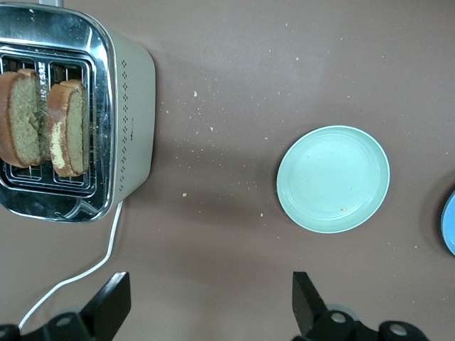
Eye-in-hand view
Comparing the toaster with the bread slice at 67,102, the object farther away from the gripper's fingertips is the toaster.
The way the bread slice must go, vertically in the frame, to land at the plate at 334,177 is down.
The plate at 334,177, when compared with the toaster in the photo, sits on the right.
Pushing the bread slice to the plate at 334,177 moves it, in depth from the camera, farther
